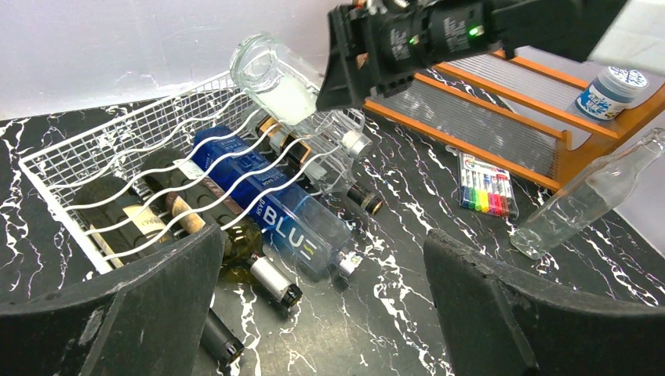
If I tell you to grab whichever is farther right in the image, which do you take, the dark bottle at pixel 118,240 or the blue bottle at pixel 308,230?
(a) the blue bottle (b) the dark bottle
a
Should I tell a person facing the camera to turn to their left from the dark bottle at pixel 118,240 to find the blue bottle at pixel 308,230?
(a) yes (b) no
a
